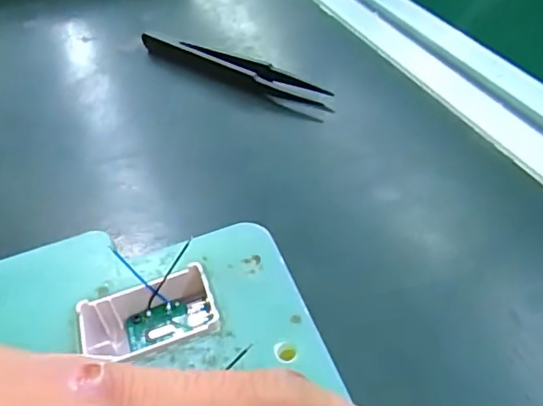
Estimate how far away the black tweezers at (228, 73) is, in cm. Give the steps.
Edges: (142, 41), (332, 96)
Real size across the line of sight ≈ 9.3 cm
Size in pixels = √((332 - 142)² + (96 - 41)²) = 198 px
Focal length ≈ 530 px
Depth = focal length · real size / size in pixels = 530 · 9.3 / 198 = 24.9 cm
